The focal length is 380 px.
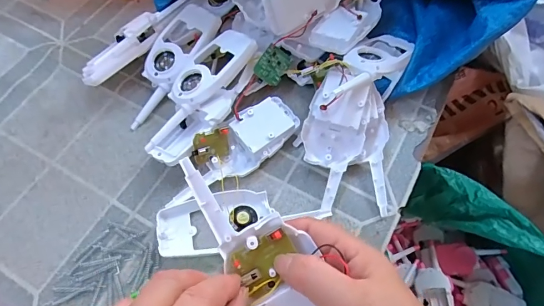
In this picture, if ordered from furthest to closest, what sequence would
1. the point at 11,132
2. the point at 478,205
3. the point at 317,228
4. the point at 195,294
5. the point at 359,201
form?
the point at 478,205 > the point at 11,132 > the point at 359,201 > the point at 317,228 > the point at 195,294

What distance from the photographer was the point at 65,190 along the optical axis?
0.411m

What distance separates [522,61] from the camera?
2.726 feet

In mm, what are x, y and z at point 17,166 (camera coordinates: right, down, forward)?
(-283, 15, 426)

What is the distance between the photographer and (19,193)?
1.342 feet

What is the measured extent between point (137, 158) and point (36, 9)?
11.83 inches

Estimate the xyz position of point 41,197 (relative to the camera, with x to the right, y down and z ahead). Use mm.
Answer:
(-246, 48, 408)

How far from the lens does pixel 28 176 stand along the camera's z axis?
0.418 metres

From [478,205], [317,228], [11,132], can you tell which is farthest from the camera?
[478,205]

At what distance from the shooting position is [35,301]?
35.6 centimetres

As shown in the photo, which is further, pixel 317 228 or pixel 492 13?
pixel 492 13

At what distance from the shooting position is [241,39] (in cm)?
42.8

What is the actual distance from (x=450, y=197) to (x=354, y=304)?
633 millimetres

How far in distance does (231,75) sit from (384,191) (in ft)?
0.676

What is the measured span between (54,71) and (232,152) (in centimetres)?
25.9

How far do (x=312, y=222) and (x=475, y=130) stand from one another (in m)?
0.863

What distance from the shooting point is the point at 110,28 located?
521 millimetres

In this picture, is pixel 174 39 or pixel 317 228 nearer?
pixel 317 228

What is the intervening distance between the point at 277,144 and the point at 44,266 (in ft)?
0.858

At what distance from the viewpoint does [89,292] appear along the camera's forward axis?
36.0cm

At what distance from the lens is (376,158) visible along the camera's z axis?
40.8 centimetres

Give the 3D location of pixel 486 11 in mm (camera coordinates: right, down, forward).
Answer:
(233, -154, 416)

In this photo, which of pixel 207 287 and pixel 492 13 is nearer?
pixel 207 287
